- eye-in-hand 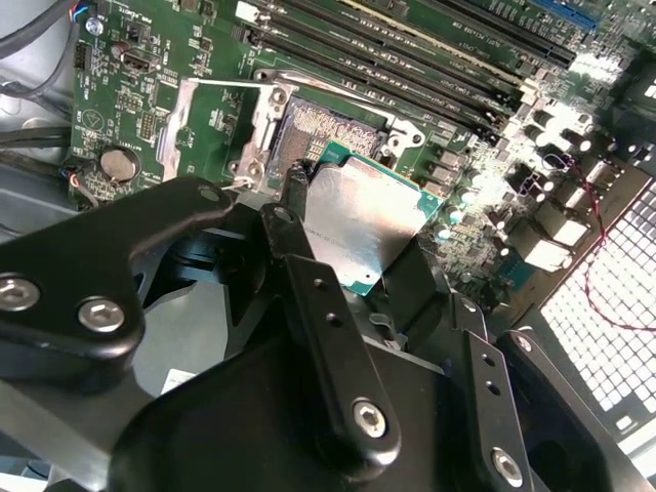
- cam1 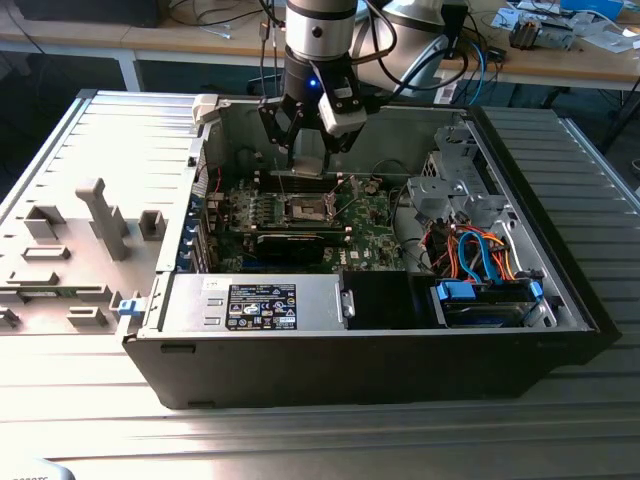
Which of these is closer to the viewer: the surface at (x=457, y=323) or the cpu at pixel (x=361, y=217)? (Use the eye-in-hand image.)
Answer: the surface at (x=457, y=323)
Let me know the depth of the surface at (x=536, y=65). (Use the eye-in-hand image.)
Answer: 214 mm
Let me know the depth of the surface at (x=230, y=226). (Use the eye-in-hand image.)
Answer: 109 mm
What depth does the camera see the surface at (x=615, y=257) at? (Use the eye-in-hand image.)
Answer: 222 mm
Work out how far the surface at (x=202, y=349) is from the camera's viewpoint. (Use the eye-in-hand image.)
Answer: 212 mm
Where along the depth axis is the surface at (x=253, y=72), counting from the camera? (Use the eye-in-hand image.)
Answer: 218 mm
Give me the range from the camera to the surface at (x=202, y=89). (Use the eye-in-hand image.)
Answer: 223 mm
